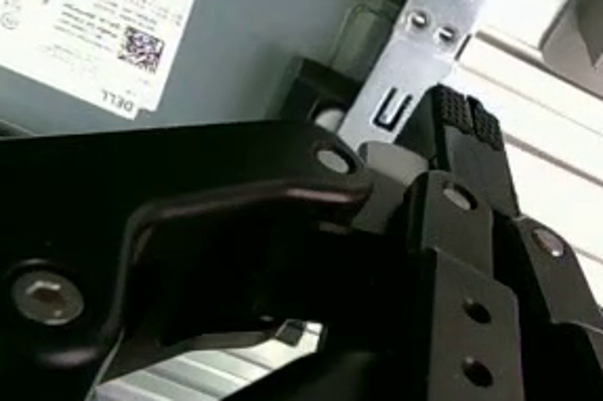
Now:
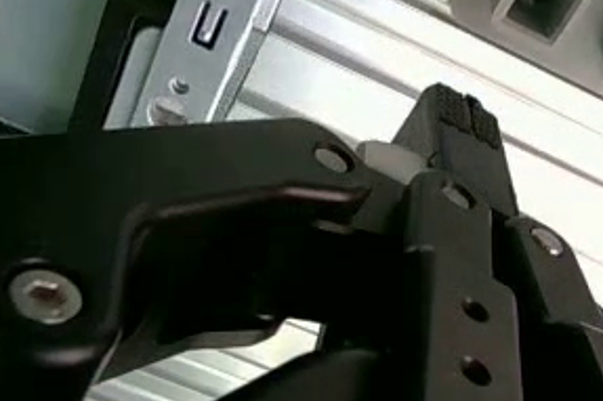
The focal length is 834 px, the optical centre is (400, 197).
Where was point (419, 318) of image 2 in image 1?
on the gripper
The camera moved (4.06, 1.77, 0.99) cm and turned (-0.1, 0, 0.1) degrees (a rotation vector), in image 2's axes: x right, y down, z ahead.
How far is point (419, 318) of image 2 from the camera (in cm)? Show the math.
In image 1: it moves with the camera, so can't triangulate
Depth by eye: about 8.9 cm
